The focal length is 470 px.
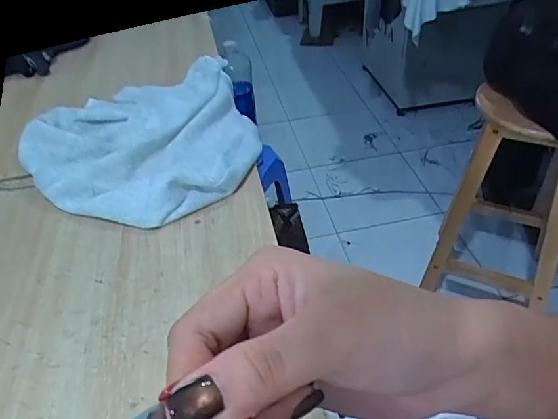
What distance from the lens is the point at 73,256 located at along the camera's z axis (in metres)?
0.551

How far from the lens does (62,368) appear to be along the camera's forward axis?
0.445 meters

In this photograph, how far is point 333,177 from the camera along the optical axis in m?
1.778

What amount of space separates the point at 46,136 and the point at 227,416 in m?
0.643

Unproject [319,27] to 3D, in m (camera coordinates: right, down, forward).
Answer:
(0.172, -0.777, 2.001)

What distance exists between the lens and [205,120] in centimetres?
70.5

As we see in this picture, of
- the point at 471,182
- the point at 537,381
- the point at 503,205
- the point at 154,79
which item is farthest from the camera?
the point at 503,205

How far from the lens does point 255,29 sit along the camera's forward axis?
2309mm

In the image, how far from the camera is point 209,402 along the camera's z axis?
0.131m

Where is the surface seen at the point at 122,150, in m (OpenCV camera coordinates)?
(-0.215, -0.081, 0.643)

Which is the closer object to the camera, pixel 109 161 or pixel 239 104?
pixel 109 161

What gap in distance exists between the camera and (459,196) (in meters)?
1.148

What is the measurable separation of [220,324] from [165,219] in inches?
16.79

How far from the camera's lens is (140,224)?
571 mm

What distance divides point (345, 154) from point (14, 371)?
5.013 ft

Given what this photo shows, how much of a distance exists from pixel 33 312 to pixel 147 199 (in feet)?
0.565

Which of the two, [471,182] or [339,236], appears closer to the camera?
[471,182]

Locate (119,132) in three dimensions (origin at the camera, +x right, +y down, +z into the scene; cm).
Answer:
(-23.0, -11.0, 67.6)

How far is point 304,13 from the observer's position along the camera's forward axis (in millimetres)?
2163

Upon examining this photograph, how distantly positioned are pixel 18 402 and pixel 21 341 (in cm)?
6.9

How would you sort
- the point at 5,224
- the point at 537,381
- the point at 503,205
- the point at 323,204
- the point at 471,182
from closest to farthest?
1. the point at 537,381
2. the point at 5,224
3. the point at 471,182
4. the point at 503,205
5. the point at 323,204

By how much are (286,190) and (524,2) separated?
0.710m

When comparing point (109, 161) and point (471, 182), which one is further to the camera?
point (471, 182)
